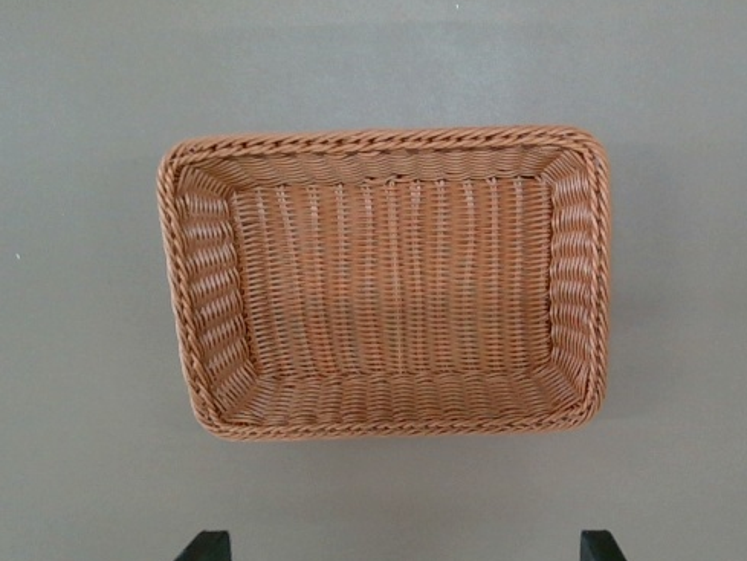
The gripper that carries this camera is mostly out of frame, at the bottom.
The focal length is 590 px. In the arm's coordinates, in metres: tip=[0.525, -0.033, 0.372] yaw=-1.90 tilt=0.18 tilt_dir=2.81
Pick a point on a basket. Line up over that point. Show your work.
Basket: at (376, 282)
Where the gripper would land: (432, 281)
Gap right in the picture ≈ -0.049 m
Gap up in the picture ≈ 0.000 m
Picture right, in the arm's axes = (cos(yaw), sin(yaw)) = (cos(-1.90), sin(-1.90)) = (-0.323, -0.946)
Picture up, in the arm's axes = (-sin(yaw), cos(yaw)) = (0.946, -0.323)
Move = gap right · picture right + gap up · picture up = -0.049 · (-0.323, -0.946) + 0.000 · (0.946, -0.323) = (0.016, 0.046) m
New position = tip + move = (0.525, -0.033) + (0.016, 0.046) = (0.541, 0.013) m
Distance to move = √(0.016² + 0.046²) = 0.049 m
Lined up before moving (within 0.02 m)? 0.049 ≥ 0.02, so no
